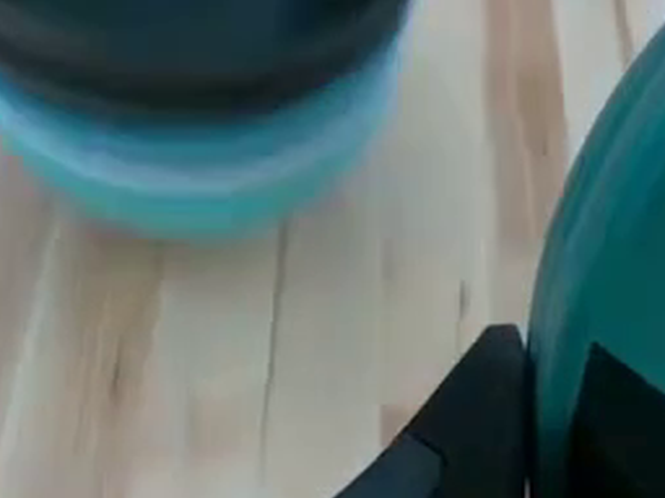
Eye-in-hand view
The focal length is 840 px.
1. How much distance separates the camera from pixel column 201, row 289? Measure in millimeters.
~341 mm
2. Camera-to-pixel column 333, row 322 range? Measure in millimeters.
~340 mm
3. So is pixel column 146, row 494 further from the camera than 100 mm, would you say?
yep
4. In this picture, how far from the camera is pixel column 305, row 79? Measure in millimeters.
~233 mm
